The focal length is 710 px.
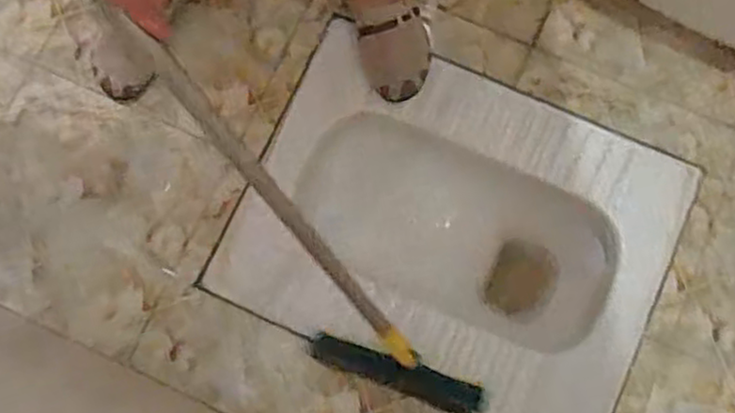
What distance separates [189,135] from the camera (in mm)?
934

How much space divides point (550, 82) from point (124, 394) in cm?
68.1

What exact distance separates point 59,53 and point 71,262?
0.964ft

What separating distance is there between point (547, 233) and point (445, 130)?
0.763ft

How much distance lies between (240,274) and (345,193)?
6.78 inches

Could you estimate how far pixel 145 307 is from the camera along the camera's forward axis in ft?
2.942

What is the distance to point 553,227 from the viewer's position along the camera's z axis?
3.397 ft

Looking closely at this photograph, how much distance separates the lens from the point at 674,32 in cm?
96.6

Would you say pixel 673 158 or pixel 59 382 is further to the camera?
pixel 673 158

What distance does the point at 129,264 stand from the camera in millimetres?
912

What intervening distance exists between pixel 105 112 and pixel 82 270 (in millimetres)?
214

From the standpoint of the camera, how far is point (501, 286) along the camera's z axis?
106.8 cm

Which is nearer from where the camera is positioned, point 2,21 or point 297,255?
point 297,255

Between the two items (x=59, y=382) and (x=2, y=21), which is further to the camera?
(x=2, y=21)

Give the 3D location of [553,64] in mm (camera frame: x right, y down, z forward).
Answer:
(251, -192, 964)

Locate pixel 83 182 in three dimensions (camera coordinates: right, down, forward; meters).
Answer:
(-0.379, -0.031, 0.939)

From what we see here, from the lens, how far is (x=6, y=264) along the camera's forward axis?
916mm

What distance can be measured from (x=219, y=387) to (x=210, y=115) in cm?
35.6

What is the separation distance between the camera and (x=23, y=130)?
960 mm

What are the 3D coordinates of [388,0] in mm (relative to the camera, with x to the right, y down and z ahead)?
(27, -269, 932)

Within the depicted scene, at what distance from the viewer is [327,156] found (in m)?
0.936
